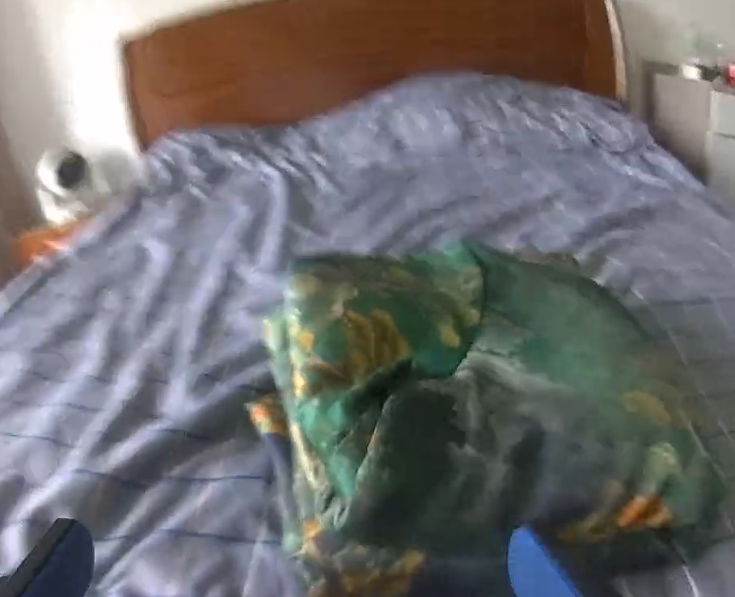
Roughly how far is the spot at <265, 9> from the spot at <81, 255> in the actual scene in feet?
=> Looks like 4 feet.
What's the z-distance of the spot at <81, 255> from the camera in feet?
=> About 3 feet from the camera.
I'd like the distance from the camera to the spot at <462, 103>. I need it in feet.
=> I'd say 4 feet.
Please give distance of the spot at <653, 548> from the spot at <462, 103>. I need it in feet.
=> I get 4 feet.
